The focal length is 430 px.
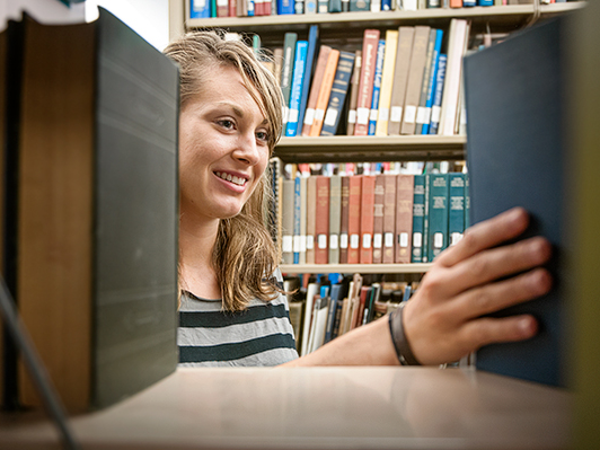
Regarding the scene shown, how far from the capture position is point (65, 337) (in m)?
0.27

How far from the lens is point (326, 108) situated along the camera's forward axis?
157 centimetres

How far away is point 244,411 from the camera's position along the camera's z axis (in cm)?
27

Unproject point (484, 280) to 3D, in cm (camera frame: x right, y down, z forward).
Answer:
(14, 4, 33)

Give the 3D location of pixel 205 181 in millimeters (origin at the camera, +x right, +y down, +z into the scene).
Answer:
(-230, -108, 1055)

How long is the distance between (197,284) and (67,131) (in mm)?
854

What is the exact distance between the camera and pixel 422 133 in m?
1.56

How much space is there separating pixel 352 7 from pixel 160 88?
4.60 ft

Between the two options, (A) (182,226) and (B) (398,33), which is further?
(B) (398,33)

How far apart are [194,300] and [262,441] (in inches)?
33.2

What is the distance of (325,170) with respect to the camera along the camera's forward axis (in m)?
2.11

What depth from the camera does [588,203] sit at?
210 millimetres

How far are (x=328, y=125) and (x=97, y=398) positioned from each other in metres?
1.40

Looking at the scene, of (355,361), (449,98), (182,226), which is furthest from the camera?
(449,98)

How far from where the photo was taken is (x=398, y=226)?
60.4 inches

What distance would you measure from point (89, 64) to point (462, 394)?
1.09 feet

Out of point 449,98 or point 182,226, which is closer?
point 182,226

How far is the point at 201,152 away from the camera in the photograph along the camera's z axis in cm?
104

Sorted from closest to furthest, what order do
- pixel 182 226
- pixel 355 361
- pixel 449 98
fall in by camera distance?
pixel 355 361 < pixel 182 226 < pixel 449 98

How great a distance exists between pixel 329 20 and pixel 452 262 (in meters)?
1.41

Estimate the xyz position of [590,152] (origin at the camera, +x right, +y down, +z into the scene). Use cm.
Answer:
(14, -4, 21)

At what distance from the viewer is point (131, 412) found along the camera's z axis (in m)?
0.27

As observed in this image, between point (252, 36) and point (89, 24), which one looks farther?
point (252, 36)
